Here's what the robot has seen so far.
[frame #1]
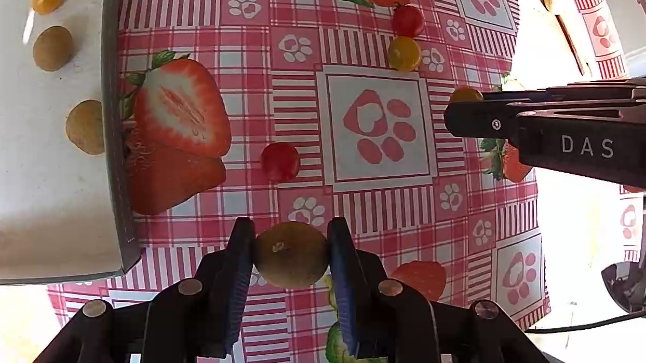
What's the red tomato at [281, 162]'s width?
2.0 centimeters.
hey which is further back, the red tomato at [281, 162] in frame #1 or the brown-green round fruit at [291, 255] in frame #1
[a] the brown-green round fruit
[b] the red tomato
b
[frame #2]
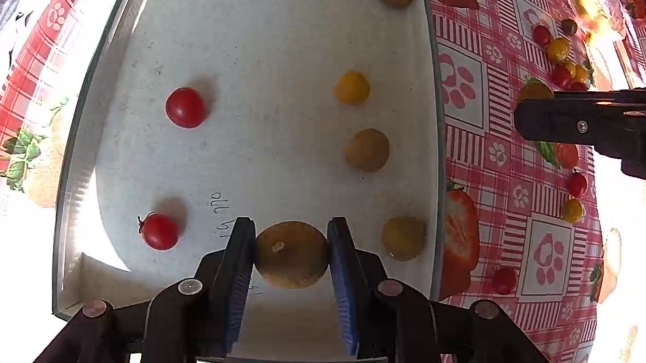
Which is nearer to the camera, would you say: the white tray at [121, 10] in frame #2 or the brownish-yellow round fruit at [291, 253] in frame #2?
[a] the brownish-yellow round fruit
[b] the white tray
a
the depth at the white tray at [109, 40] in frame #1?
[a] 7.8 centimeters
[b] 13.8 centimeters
b
